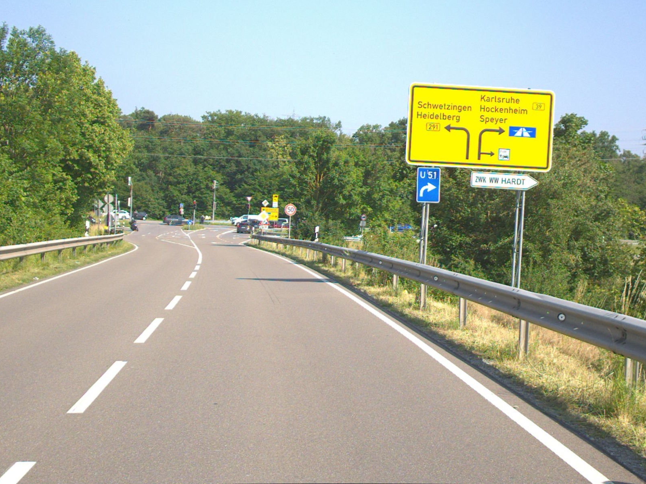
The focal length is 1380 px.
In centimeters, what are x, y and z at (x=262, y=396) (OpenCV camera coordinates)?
(-51, 129, 1162)

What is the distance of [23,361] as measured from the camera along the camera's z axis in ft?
47.6

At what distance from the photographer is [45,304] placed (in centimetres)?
2334

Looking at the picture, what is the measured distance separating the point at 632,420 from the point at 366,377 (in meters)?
3.22

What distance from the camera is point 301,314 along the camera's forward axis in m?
21.1

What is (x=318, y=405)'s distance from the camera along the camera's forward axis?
11.1 meters

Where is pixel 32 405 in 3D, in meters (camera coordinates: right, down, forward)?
(-2.32, 1.30, 11.06)

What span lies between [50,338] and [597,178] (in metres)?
21.9

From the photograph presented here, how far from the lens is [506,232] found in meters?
40.6

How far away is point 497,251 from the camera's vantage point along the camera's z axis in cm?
3888

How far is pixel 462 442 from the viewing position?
924 cm

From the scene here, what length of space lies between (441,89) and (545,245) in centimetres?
665

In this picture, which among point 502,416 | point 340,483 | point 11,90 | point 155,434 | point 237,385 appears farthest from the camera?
point 11,90

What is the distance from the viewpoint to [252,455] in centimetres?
864

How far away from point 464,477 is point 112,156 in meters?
64.2

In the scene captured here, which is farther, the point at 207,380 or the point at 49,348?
the point at 49,348

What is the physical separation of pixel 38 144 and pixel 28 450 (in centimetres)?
4766

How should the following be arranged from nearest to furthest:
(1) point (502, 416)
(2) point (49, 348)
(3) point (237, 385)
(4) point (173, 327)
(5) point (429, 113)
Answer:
(1) point (502, 416), (3) point (237, 385), (2) point (49, 348), (4) point (173, 327), (5) point (429, 113)

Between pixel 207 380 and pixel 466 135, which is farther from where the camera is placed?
pixel 466 135

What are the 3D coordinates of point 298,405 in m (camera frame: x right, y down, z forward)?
(-0.19, 1.29, 11.03)

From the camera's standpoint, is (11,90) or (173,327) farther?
(11,90)

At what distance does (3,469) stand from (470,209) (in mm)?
32677

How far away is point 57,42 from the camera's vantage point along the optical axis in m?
58.8
